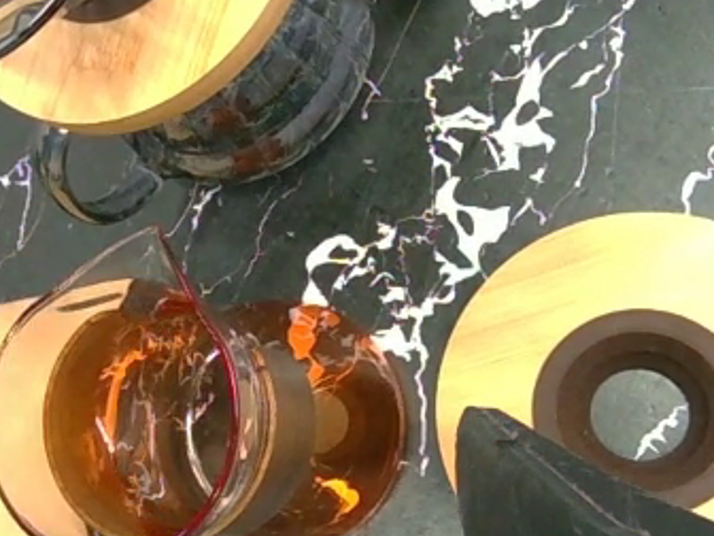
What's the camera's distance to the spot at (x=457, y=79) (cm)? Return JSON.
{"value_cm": 34.1}
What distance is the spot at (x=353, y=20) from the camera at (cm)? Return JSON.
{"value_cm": 32.4}
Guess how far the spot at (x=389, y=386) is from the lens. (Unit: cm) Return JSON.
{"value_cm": 32.0}
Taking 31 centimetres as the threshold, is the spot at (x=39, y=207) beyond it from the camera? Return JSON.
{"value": true}
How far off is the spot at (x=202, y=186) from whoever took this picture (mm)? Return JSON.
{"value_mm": 363}
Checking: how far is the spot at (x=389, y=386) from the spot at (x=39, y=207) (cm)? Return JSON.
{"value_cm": 17.3}
